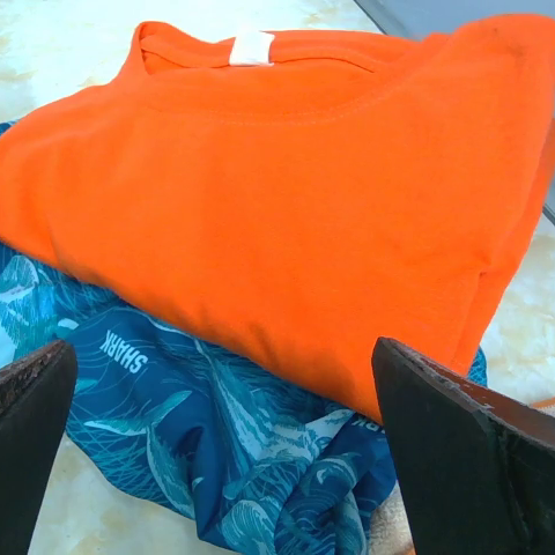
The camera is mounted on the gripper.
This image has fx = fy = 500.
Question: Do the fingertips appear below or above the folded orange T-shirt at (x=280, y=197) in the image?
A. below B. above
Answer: A.

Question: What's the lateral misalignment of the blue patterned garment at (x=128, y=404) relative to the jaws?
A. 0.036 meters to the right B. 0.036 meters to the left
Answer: B.

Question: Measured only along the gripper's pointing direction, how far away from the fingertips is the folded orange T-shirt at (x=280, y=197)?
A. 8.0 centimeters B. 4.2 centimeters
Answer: A.

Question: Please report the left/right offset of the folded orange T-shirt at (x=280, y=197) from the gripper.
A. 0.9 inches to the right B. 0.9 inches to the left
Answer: A.

